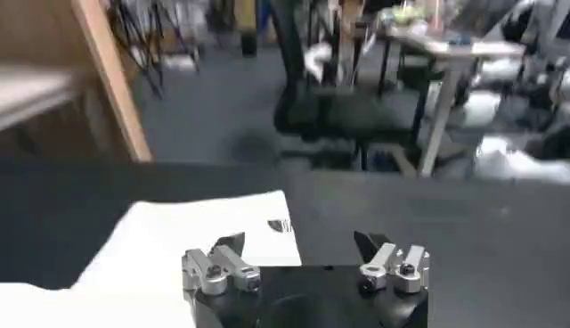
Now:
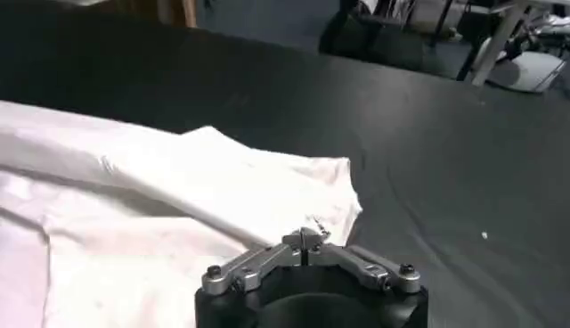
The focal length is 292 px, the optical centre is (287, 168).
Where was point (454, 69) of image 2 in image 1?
[406, 115]
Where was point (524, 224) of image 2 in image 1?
out of view
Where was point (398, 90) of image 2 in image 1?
[393, 214]
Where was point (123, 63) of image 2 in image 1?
out of view
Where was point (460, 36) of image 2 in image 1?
[402, 86]
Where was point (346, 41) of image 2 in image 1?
[301, 114]
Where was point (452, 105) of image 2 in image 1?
[472, 226]
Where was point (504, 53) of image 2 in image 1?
[453, 99]
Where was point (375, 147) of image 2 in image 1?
out of view
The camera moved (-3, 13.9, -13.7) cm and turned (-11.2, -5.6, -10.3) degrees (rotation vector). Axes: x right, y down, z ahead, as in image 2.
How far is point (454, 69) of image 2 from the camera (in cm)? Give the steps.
Same point in image 1: (406, 115)
Lens distortion: small
With the camera's turn undone = (406, 115) rotated by (11.2, 5.6, 10.3) degrees = (462, 77)
Parallax in x = 462 - 454 = 8 px, too small to triangulate
Depth ≈ 259.6 cm
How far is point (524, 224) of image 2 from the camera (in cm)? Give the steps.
Same point in image 1: out of view, so can't triangulate
Depth ≈ 28.6 cm
